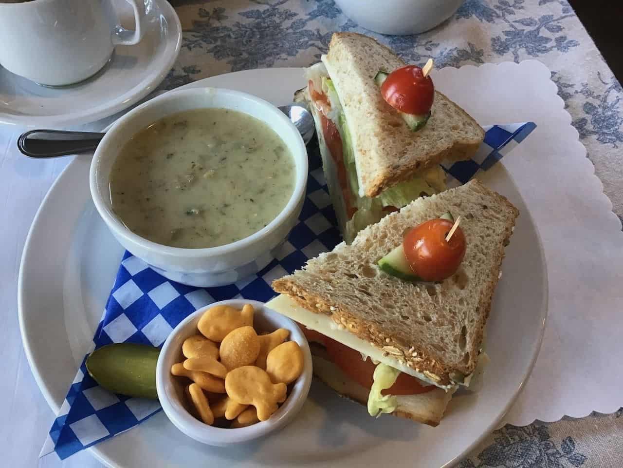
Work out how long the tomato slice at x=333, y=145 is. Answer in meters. About 0.077m.
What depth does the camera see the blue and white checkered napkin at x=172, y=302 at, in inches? Roughly 13.7in from the viewpoint.
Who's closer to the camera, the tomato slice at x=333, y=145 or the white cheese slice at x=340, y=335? Going with the white cheese slice.
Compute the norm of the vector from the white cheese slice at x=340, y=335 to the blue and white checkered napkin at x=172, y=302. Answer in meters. About 0.082m.
